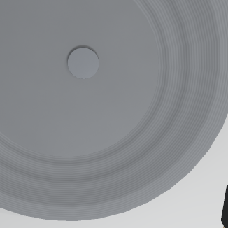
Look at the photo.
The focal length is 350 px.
I need the distance between the fingertips and the coin.
16.7 centimeters in a straight line.
